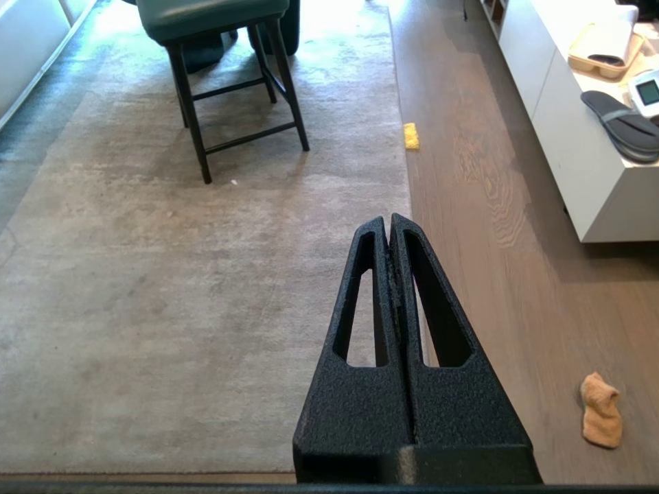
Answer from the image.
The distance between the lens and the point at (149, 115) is 1.97 metres.
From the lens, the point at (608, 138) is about 1.11 metres away.
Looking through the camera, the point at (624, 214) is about 1.17 metres away.
